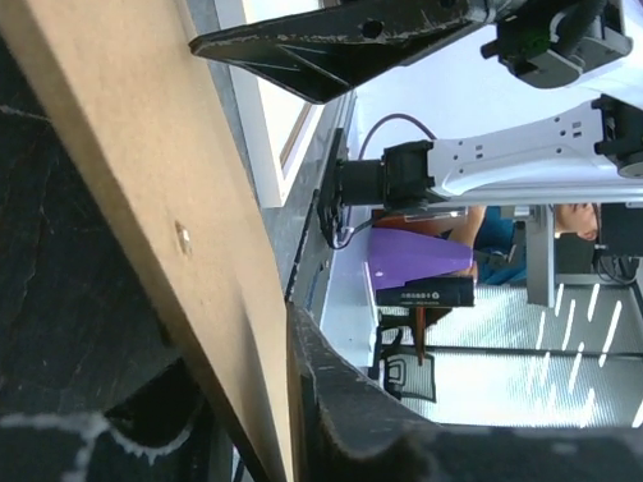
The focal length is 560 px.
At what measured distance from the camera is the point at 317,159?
698mm

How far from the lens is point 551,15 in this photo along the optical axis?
0.345 m

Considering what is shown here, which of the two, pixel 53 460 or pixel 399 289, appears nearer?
pixel 53 460

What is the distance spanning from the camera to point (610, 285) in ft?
14.185

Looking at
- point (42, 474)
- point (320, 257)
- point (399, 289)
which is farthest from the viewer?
point (399, 289)

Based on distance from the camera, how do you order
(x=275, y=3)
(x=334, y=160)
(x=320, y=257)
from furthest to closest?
(x=334, y=160) → (x=320, y=257) → (x=275, y=3)

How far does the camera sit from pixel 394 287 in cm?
118.6

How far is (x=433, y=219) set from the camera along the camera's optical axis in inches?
47.37

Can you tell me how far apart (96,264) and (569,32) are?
30.1 cm

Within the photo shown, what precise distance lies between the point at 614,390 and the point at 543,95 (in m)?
3.739

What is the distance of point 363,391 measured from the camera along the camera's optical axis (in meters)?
0.089

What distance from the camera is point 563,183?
1.068 m

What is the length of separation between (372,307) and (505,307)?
3.472 meters

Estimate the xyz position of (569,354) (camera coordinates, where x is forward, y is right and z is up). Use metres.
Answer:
(4.203, 1.802, -0.836)

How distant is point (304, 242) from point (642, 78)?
338mm

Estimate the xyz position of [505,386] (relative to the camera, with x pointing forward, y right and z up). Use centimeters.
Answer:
(419.8, 134.6, -107.9)

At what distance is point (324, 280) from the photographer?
0.707 m

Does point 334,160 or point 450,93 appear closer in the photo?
point 334,160

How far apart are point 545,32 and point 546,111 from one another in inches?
28.13

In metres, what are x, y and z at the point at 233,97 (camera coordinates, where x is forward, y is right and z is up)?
(0.411, -0.067, 0.107)

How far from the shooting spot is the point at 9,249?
0.189m

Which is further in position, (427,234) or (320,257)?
(427,234)

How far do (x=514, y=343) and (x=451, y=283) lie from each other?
340.3 cm
